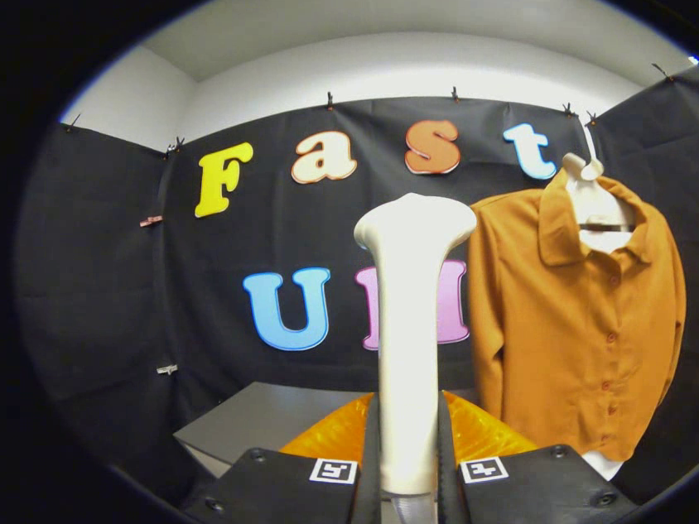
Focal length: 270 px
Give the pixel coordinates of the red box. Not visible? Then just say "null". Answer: null
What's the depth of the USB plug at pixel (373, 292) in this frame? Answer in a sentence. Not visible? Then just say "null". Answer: null
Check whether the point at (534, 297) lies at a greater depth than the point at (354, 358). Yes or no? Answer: no
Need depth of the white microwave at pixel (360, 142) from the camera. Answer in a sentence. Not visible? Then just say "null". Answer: null
